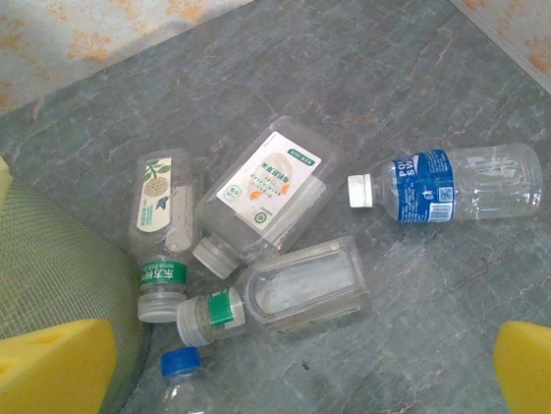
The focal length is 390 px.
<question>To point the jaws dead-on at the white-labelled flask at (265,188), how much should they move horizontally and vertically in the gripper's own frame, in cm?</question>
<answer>3.5 to the left, 7.8 down</answer>
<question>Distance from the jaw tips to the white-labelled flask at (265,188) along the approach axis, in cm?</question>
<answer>25.3</answer>
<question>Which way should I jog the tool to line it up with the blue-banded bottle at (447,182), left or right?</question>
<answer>right</answer>
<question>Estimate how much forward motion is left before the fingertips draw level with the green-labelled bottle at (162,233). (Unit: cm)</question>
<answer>22.7</answer>
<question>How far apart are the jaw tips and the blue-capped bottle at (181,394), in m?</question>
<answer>0.259</answer>
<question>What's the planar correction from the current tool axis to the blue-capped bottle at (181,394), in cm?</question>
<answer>9.7 to the left, 20.1 down</answer>
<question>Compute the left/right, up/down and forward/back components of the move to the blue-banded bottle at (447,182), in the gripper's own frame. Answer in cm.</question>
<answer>12.0 to the right, 5.9 down, 22.5 forward</answer>
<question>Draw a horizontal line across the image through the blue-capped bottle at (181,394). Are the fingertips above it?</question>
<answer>yes</answer>
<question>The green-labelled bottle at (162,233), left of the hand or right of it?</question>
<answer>left</answer>
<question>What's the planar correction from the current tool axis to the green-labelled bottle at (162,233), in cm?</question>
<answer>12.8 to the left, 11.1 down</answer>
